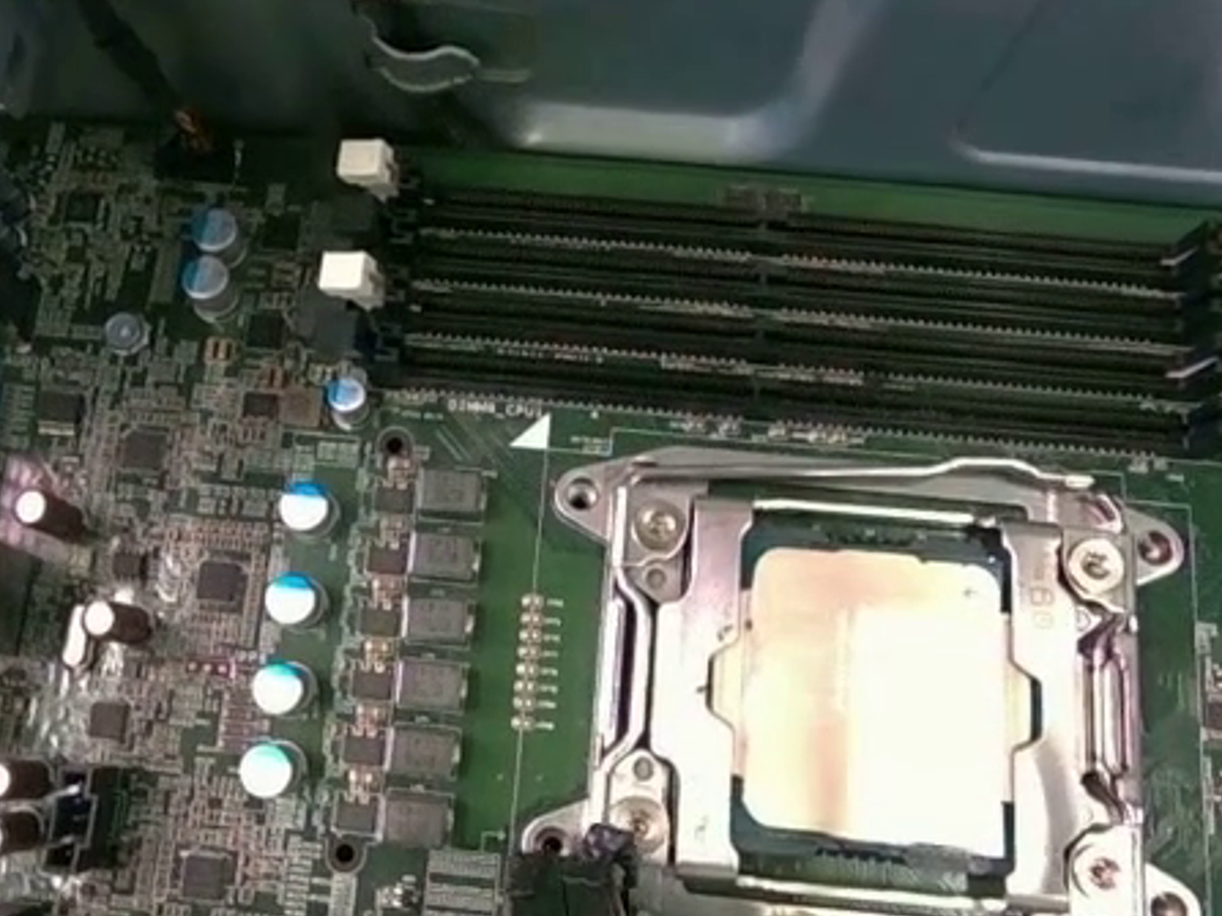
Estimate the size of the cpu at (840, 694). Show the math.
Real span ≈ 4.6 cm
Edges: (709, 682), (1009, 710)
Apparent span = sqrt((1009 - 709)^2 + (710 - 682)^2) = 301 px
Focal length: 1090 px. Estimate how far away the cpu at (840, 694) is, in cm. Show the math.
Distance = focal length * real span / apparent span = 1090 * 4.6 / 301 = 16.7 cm
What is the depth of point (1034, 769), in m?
0.164
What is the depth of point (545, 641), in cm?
17.7
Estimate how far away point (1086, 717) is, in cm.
16.6
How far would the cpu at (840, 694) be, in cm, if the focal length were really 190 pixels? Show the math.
Distance = focal length * real span / apparent span = 190 * 4.6 / 301 = 2.9 cm
